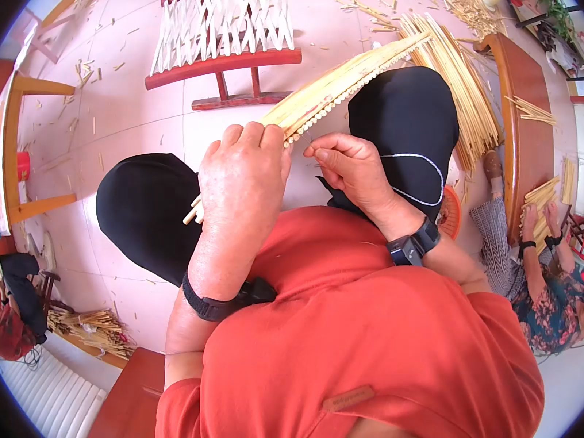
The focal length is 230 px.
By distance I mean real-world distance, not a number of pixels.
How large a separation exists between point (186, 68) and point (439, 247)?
0.52 meters

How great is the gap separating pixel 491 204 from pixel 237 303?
951mm

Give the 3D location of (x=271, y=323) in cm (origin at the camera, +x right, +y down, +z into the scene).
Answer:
(-1.9, 9.7, 19.1)

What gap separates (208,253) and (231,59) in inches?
13.42

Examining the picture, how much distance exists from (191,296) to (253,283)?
0.248ft

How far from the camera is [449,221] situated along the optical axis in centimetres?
67.2

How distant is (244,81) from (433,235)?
64.9 centimetres

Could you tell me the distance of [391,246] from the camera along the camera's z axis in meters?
0.25

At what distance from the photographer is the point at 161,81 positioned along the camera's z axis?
31.8 centimetres

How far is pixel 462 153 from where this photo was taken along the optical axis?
2.044 feet

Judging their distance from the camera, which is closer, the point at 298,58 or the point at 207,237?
the point at 207,237

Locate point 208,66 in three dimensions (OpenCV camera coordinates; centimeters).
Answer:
(-15.6, -27.3, 31.9)

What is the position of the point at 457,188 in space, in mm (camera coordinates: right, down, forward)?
(633, -112, 686)

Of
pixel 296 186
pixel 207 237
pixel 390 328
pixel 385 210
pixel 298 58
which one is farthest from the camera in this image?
pixel 296 186

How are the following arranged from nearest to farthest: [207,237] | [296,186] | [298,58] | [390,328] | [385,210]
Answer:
[390,328], [207,237], [385,210], [298,58], [296,186]

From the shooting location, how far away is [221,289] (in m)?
0.21

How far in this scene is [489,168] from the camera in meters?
0.62

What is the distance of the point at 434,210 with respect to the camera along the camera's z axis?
31.6 cm

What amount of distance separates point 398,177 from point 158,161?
14.42 inches

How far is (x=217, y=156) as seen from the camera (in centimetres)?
18.2

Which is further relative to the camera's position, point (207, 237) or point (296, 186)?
point (296, 186)

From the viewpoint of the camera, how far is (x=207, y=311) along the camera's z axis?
0.21m
